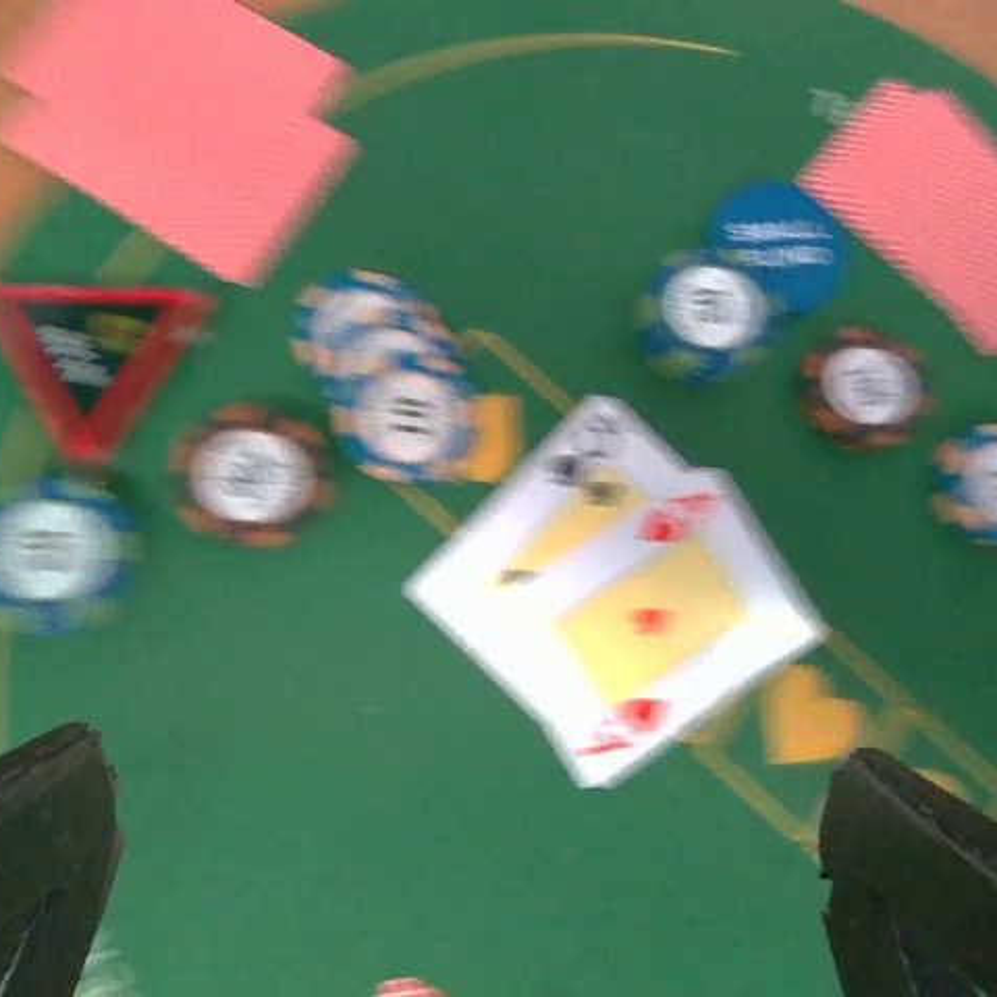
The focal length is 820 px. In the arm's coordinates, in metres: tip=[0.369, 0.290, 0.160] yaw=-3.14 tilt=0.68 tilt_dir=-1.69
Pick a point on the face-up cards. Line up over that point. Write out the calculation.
Face-up cards: at (613, 593)
Spot straight below the gripper: (429, 727)
Offset right in the image ≈ 0.056 m
Offset up in the image ≈ 0.040 m
Image right, in the arm's axes = (cos(yaw), sin(yaw)) = (cos(-3.14), sin(-3.14)) = (-1.000, -0.002)
Image up, in the arm's axes = (-sin(yaw), cos(yaw)) = (0.002, -1.000)
Move = offset right × image right + offset up × image up = 0.056 × (-1.000, -0.002) + 0.040 × (0.002, -1.000) = (-0.056, -0.040) m
Goal = tip + move = (0.369, 0.290) + (-0.056, -0.040) = (0.313, 0.250) m
Length of the move = √((-0.056)² + (-0.040)²) = 0.069 m
Already lined up (within 0.02 m)? 0.069 ≥ 0.02, so no
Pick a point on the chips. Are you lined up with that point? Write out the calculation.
Chips: at (395, 406)
Spot straight below the gripper: (429, 727)
Offset right in the image ≈ -0.012 m
Offset up in the image ≈ 0.093 m
Image right, in the arm's axes = (cos(yaw), sin(yaw)) = (cos(-3.14), sin(-3.14)) = (-1.000, -0.002)
Image up, in the arm's axes = (-sin(yaw), cos(yaw)) = (0.002, -1.000)
Move = offset right × image right + offset up × image up = -0.012 × (-1.000, -0.002) + 0.093 × (0.002, -1.000) = (0.012, -0.093) m
Goal = tip + move = (0.369, 0.290) + (0.012, -0.093) = (0.381, 0.197) m
Length of the move = √(0.012² + (-0.093)²) = 0.094 m
Lined up (within 0.02 m)? 0.094 ≥ 0.02, so no
